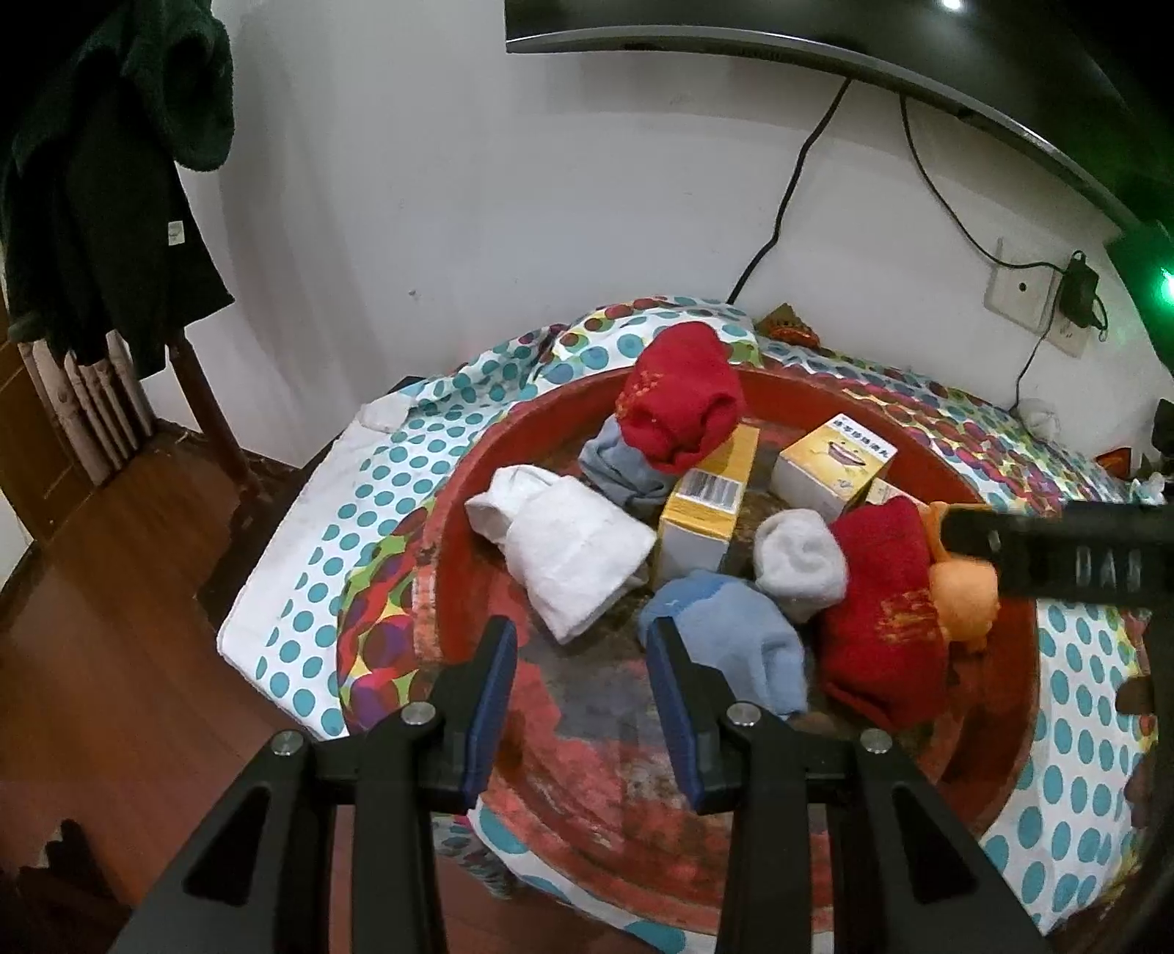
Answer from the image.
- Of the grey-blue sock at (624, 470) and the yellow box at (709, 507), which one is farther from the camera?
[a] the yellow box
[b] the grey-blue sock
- b
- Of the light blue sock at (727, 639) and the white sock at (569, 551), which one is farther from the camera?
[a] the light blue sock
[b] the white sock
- b
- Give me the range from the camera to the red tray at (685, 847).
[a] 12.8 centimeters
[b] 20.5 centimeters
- a
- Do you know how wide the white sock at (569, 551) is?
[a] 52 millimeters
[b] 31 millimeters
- a
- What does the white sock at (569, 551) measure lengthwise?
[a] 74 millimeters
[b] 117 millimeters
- a
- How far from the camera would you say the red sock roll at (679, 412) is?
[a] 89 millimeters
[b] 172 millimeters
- b
